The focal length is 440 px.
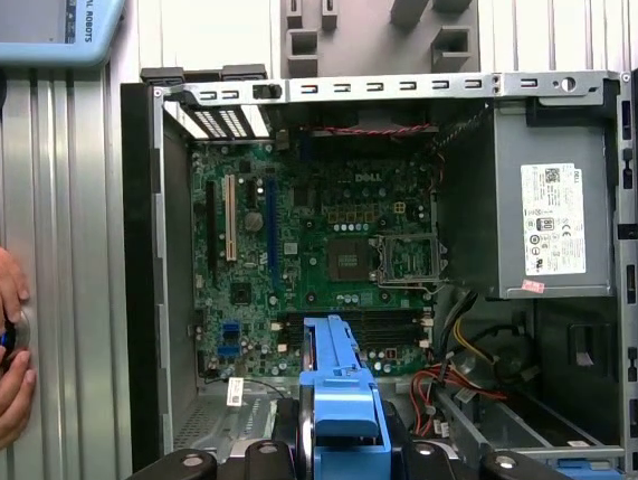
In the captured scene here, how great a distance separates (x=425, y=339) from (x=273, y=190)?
0.693 feet

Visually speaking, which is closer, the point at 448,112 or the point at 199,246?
the point at 448,112

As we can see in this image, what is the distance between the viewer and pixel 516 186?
0.31 m

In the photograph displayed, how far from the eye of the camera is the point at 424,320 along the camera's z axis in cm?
43.7

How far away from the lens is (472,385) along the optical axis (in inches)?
16.18

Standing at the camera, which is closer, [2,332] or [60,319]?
[2,332]

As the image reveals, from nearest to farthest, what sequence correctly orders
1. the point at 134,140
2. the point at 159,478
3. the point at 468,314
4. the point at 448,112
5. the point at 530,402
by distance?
the point at 159,478
the point at 134,140
the point at 448,112
the point at 530,402
the point at 468,314

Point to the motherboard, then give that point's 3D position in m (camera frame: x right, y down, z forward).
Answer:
(317, 251), at (-0.001, 0.011, 0.452)

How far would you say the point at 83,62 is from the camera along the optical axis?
0.44 meters

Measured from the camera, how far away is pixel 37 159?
1.535 feet

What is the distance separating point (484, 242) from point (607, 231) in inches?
3.20

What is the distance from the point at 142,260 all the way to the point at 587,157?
1.037 feet

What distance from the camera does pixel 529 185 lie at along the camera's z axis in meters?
0.31

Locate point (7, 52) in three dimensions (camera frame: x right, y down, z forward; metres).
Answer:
(-0.314, -0.189, 0.433)

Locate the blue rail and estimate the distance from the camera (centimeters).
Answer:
(341,392), 13.4 centimeters

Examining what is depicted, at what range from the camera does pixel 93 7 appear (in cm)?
43.4

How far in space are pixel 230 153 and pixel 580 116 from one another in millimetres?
306

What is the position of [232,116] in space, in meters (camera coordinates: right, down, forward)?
(-0.073, -0.104, 0.372)

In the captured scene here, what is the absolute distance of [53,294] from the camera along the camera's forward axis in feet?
1.53
